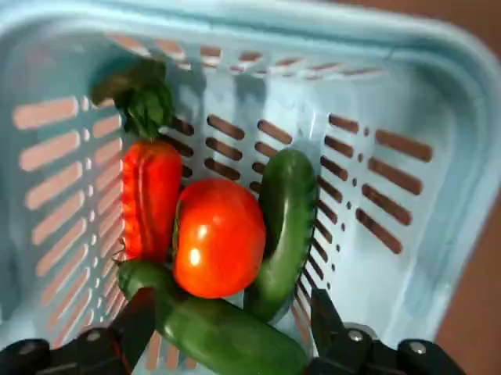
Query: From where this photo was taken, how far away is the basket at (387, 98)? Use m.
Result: 0.160 meters
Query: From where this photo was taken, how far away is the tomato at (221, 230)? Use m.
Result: 0.201 meters
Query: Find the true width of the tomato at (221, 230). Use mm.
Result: 62 millimeters
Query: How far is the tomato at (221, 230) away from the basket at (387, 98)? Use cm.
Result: 12.6 centimeters
